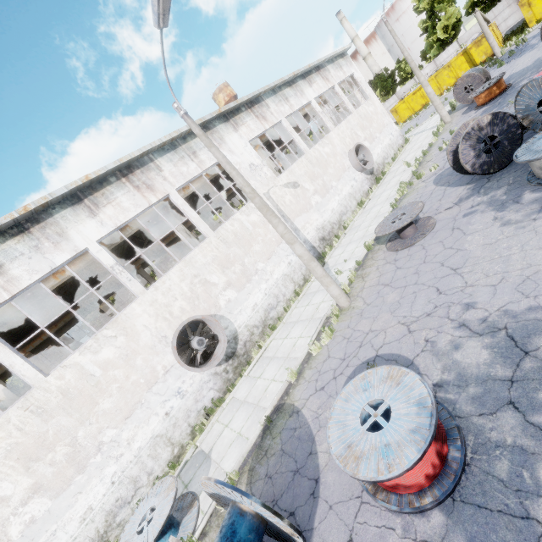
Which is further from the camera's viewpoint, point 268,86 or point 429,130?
point 429,130

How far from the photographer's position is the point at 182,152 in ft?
43.4

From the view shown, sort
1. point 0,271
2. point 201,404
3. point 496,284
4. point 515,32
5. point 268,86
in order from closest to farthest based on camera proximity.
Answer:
point 496,284, point 0,271, point 201,404, point 268,86, point 515,32

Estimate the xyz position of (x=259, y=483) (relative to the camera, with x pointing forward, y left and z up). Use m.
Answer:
(6.57, 0.28, -5.17)

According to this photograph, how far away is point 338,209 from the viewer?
60.3ft

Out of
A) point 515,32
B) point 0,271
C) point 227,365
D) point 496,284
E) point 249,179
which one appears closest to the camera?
point 496,284

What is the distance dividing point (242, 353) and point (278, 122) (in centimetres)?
1447

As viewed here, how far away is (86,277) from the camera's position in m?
22.5

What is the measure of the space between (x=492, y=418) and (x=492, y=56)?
40852 millimetres

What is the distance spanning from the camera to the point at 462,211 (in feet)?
31.7

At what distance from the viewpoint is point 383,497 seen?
14.7ft

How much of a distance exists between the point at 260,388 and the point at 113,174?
34.2ft

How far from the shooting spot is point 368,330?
8.17 meters

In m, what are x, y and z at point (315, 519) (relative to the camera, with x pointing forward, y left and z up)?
(5.02, -0.82, -4.61)

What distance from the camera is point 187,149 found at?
13.4 meters

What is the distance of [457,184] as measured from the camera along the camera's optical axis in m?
11.6

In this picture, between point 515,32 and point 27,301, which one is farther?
point 515,32

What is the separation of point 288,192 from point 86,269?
54.3 feet

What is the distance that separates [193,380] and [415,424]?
8.89 m

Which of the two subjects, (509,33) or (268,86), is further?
(509,33)

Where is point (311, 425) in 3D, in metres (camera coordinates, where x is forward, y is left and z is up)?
(6.86, -1.02, -3.91)

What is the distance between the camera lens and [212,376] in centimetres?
1138

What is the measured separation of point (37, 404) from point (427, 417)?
35.2 feet
